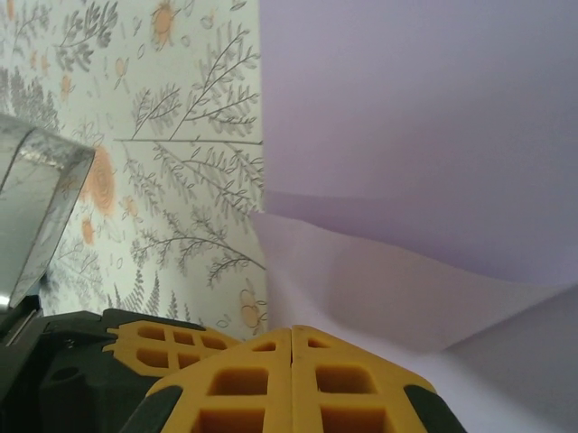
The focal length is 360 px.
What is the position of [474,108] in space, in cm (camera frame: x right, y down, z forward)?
(4.2, -2.4, 8.0)

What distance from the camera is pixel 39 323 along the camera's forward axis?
0.114 metres

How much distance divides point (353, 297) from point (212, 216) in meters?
0.073

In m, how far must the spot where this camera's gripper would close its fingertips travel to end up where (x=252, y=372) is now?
0.023

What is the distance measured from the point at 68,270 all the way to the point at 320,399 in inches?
12.97

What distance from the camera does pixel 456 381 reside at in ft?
0.305

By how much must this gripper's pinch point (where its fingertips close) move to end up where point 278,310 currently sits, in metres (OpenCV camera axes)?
(-0.005, 0.002, 0.042)

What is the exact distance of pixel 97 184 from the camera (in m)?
0.238

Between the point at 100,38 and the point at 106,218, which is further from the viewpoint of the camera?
the point at 106,218

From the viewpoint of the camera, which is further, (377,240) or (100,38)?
(100,38)

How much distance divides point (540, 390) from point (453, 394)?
21 mm

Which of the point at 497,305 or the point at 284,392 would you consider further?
the point at 497,305

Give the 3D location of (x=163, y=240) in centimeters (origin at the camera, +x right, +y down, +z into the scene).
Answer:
(-6.7, 1.3, 18.8)

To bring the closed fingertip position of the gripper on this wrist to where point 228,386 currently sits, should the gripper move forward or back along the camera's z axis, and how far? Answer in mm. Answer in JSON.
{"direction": "back", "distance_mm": 20}

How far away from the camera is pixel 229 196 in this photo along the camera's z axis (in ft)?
0.475

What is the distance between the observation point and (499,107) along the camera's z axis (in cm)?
7.7

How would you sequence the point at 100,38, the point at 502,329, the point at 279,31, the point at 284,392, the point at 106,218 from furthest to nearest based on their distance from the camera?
the point at 106,218 → the point at 100,38 → the point at 279,31 → the point at 502,329 → the point at 284,392

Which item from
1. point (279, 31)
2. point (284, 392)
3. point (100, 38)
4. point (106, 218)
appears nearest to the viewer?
point (284, 392)

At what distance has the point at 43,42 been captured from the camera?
0.268 metres

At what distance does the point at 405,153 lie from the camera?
0.304 ft

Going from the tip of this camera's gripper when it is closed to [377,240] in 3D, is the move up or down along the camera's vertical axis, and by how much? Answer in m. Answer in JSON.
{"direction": "up", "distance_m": 0.027}

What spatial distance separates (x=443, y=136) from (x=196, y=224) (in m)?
0.115

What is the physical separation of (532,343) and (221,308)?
0.119 meters

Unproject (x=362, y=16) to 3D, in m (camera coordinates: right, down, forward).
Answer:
(0.019, -0.053, 0.094)

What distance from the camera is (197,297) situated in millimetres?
174

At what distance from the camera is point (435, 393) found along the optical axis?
6.2 centimetres

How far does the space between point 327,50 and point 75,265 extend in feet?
0.956
